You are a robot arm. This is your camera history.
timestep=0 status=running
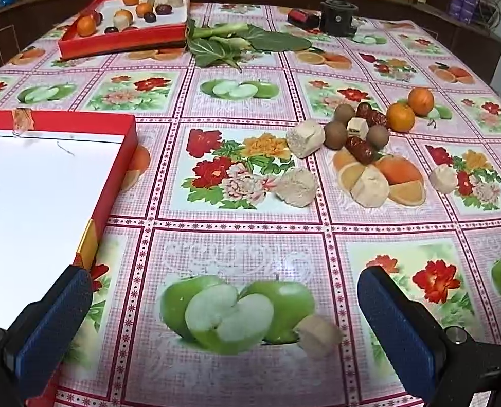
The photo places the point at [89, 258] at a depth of 169 millimetres.
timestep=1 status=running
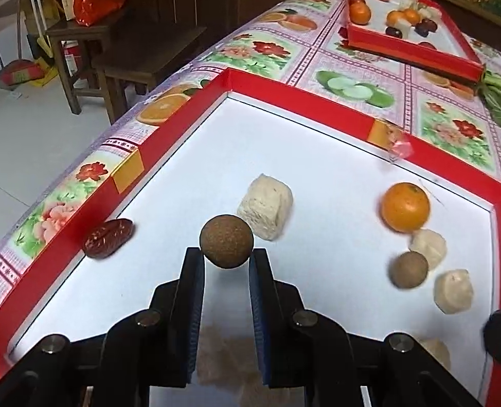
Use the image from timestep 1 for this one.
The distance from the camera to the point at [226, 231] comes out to 120 millimetres.
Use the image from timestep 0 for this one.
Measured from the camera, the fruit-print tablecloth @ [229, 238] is 207 millimetres away.
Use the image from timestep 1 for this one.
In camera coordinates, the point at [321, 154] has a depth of 231 millimetres.
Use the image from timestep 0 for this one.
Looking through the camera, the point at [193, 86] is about 334 millimetres away.
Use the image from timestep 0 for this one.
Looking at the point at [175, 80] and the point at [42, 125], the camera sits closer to the point at [42, 125].
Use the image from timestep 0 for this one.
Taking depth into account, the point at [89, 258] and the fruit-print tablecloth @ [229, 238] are 90 millimetres apart.
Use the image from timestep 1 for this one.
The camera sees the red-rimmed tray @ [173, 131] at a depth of 206 millimetres.
